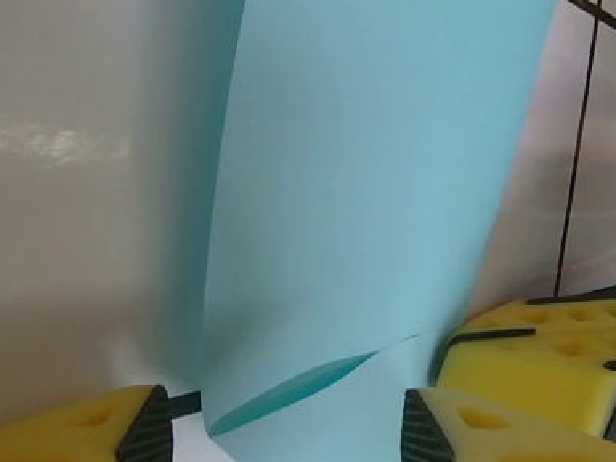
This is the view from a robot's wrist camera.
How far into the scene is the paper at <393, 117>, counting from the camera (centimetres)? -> Approximately 13.1 cm
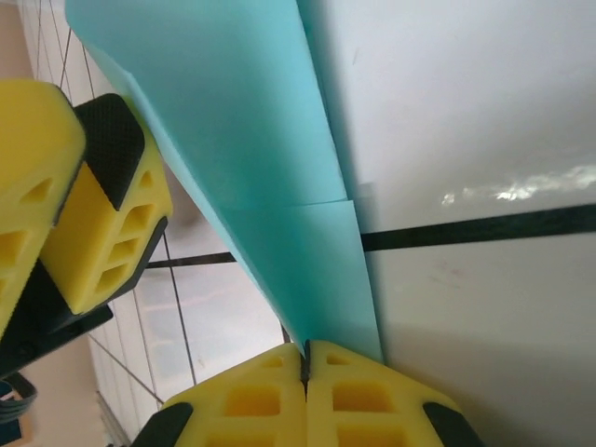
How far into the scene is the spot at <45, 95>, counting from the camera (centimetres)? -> Approximately 6.7 cm
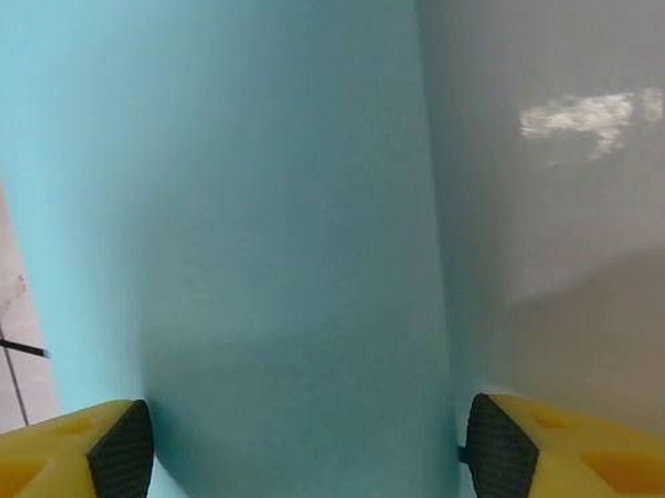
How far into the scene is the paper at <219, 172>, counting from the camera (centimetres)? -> Approximately 9.2 cm
